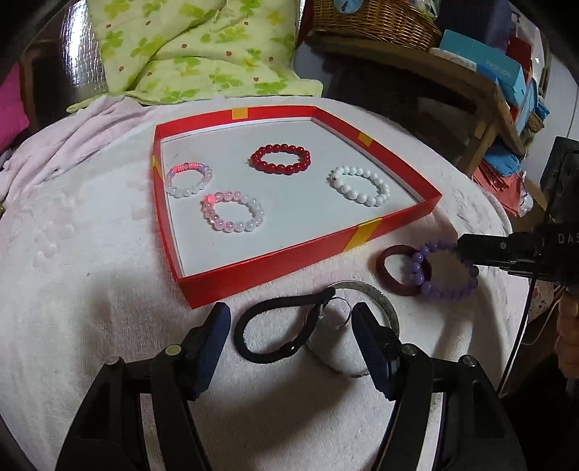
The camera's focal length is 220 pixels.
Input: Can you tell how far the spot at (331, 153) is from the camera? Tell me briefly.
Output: The spot at (331, 153) has a depth from the camera of 26.2 centimeters.
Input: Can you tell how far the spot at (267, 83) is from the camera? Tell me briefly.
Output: The spot at (267, 83) has a depth from the camera of 51.1 centimeters.
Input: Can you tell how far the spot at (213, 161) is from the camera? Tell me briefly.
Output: The spot at (213, 161) has a depth from the camera of 21.6 centimeters.
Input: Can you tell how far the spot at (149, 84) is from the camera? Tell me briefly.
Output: The spot at (149, 84) has a depth from the camera of 45.6 centimeters.
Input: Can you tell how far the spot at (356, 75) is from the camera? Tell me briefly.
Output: The spot at (356, 75) has a depth from the camera of 83.0 centimeters.
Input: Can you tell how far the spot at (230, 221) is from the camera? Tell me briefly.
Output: The spot at (230, 221) has a depth from the camera of 15.7 centimeters.
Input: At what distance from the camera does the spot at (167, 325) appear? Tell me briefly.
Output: Seen from the camera, the spot at (167, 325) lies at a depth of 11.5 centimeters.
